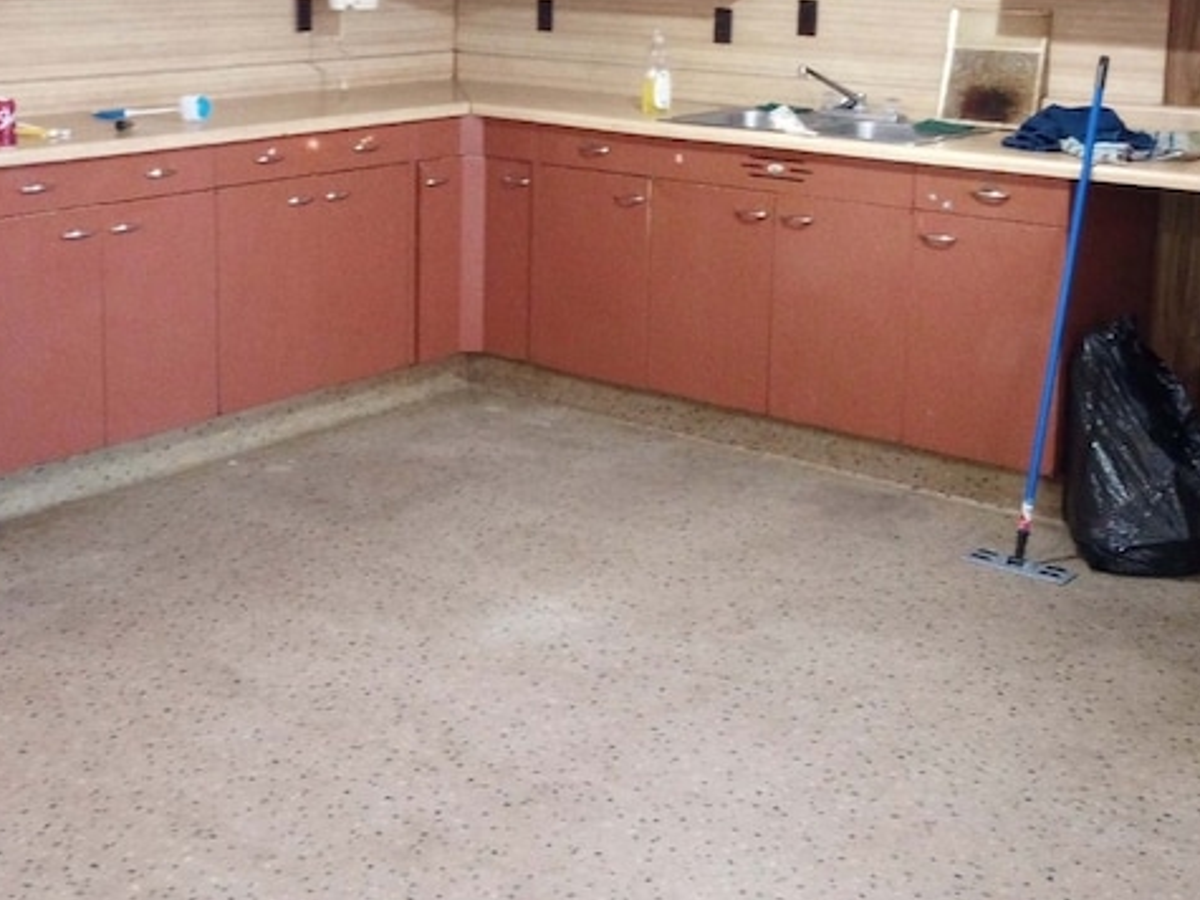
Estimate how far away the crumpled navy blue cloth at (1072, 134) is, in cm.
444.1
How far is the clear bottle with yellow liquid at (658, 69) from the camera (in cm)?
537.9
